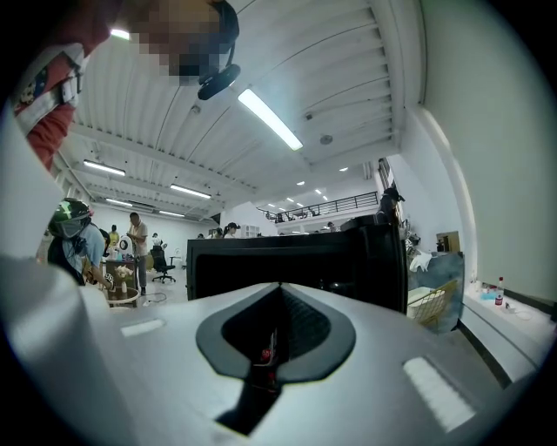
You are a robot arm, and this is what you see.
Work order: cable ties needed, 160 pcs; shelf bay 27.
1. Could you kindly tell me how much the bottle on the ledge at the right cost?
Sorry, I can't tell its price.
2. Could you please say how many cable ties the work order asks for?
160 pcs.
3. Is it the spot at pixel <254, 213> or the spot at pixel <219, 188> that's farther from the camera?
the spot at pixel <254, 213>
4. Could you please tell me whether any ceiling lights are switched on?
Yes, several ceiling lights are switched on.
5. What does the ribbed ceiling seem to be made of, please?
Painted metal, it seems.
